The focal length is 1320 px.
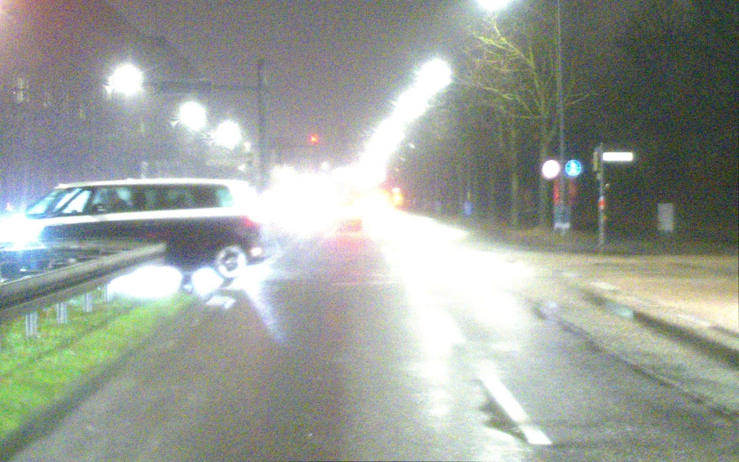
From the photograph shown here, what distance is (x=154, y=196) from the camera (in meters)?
23.4

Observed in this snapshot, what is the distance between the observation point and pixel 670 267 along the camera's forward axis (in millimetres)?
28194

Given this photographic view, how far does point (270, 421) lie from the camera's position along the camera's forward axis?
9292 millimetres

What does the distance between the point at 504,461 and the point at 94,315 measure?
7675 mm

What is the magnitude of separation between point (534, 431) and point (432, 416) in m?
0.91

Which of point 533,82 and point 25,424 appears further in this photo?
point 533,82

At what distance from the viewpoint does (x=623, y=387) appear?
11069 mm

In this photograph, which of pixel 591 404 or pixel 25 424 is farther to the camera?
pixel 591 404

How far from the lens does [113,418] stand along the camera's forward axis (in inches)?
373

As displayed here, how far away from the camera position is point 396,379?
11.6m

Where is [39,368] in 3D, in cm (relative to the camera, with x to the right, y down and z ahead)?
(-255, 110, 1029)

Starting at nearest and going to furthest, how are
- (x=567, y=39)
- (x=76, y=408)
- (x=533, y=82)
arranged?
(x=76, y=408) → (x=567, y=39) → (x=533, y=82)

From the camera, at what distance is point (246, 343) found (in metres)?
14.3

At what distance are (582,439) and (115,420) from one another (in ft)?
10.8

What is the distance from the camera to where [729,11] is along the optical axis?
6879 cm

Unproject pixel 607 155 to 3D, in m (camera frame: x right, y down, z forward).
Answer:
(8.39, -2.46, 45.96)

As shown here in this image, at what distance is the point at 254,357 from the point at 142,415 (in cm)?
376

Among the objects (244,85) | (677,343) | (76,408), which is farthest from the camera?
(244,85)

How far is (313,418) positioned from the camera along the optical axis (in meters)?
9.62

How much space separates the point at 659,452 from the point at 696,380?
330 centimetres

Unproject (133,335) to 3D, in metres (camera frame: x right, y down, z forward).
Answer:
(-2.35, 1.09, 13.28)

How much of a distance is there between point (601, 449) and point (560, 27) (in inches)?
2055

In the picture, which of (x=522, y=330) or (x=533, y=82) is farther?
(x=533, y=82)
